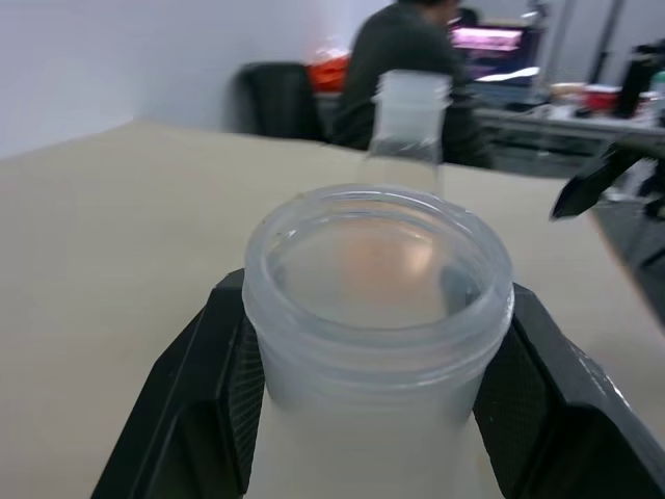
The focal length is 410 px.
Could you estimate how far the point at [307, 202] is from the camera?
Relative to the camera, the point at [307, 202] sits at a depth of 8.3 centimeters.

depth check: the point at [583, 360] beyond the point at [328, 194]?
no

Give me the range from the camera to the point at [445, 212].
Seen from the camera, the point at [445, 212] lies at a depth of 8.1 centimeters.

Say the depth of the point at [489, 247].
Seen from the camera, the point at [489, 247] lies at a depth of 7.4 centimeters.

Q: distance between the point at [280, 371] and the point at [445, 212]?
Measured in 3D, the distance from the point at [280, 371] to the point at [445, 212] is 4.4 centimeters.

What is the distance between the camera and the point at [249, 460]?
From where the picture was taken, the point at [249, 460] is about 6.9 centimeters away.

